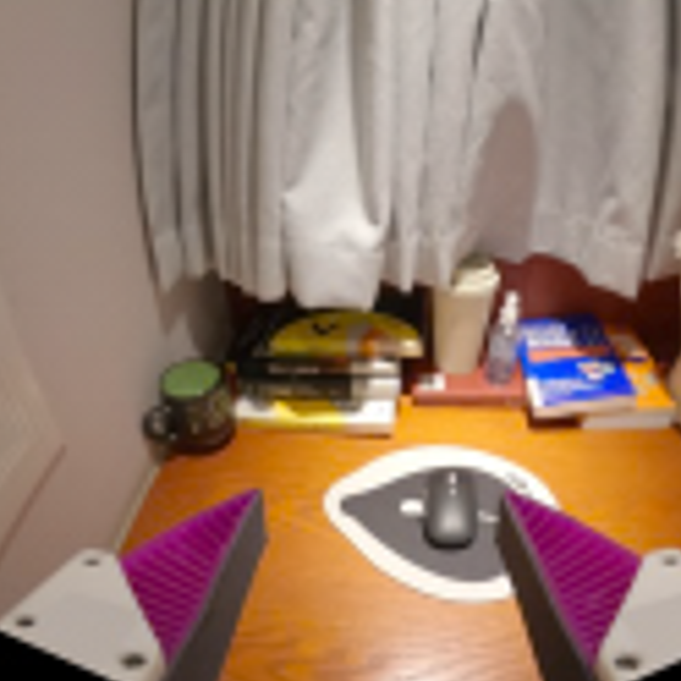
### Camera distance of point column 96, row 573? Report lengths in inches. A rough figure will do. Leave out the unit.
4

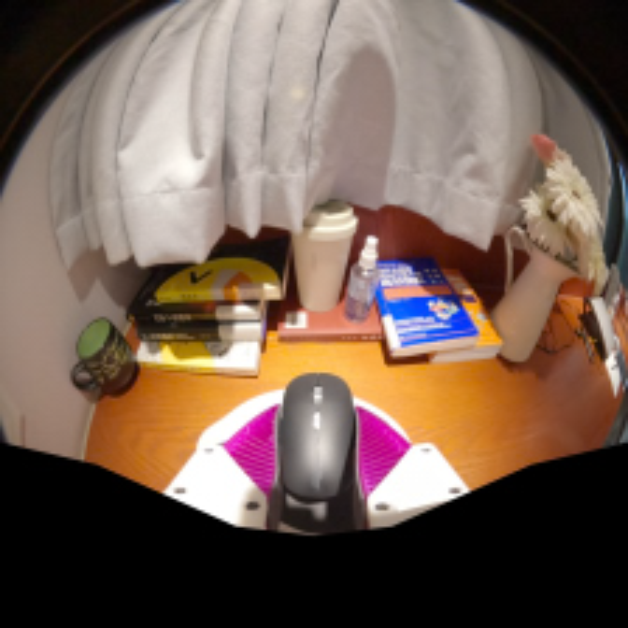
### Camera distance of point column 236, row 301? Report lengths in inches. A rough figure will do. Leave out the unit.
13

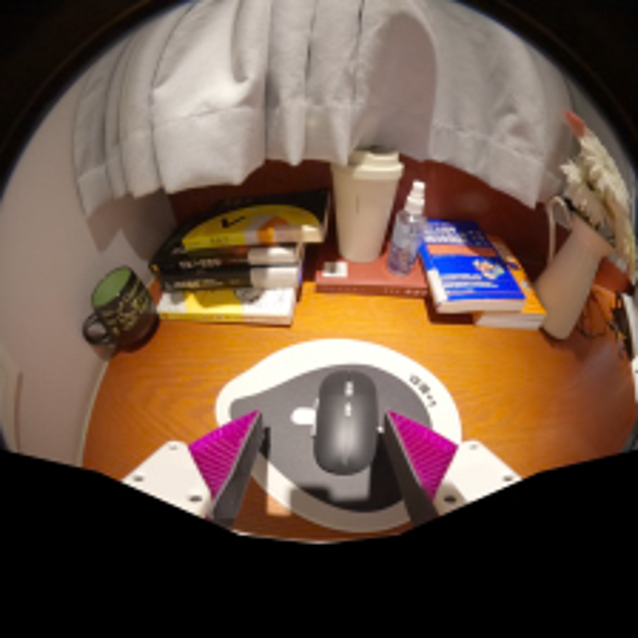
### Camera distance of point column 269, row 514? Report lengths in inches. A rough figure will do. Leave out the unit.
7

